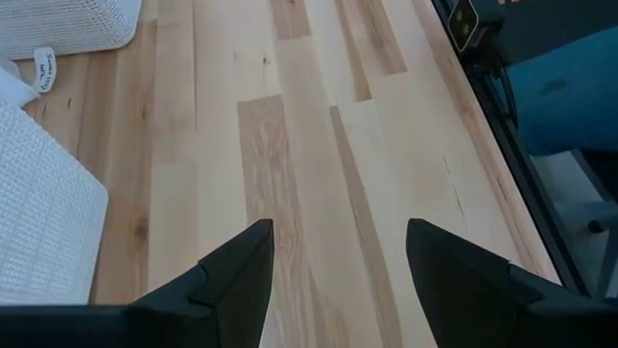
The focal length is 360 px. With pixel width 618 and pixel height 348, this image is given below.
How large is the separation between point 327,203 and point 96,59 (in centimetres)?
31.8

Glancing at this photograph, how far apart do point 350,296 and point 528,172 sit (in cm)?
18.9

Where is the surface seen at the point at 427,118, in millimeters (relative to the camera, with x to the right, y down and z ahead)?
(113, -53, 339)

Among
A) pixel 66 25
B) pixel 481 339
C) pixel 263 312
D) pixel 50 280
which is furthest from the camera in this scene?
pixel 66 25

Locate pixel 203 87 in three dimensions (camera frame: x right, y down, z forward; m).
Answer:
(-0.111, -0.092, 0.375)

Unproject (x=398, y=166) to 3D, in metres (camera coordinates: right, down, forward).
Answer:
(0.081, -0.006, 0.319)

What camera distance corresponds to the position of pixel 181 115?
0.361 metres

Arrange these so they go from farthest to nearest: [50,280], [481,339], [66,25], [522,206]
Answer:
[66,25] → [522,206] → [50,280] → [481,339]

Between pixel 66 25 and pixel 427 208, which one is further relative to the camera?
pixel 66 25

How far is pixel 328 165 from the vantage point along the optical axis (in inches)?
12.79

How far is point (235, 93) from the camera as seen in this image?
36.8 centimetres

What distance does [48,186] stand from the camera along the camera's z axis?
243 mm

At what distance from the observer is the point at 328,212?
305 millimetres

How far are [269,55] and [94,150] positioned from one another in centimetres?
20.5

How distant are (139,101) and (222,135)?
106 millimetres

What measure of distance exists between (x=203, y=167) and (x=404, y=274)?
20.1cm

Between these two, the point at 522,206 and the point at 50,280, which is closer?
the point at 50,280

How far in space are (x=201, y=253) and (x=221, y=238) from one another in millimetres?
20

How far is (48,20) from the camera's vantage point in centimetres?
35.7

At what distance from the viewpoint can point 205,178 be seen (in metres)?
0.328

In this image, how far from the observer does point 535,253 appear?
0.912 feet

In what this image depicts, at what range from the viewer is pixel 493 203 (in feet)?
0.980

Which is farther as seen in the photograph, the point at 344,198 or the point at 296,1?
the point at 296,1
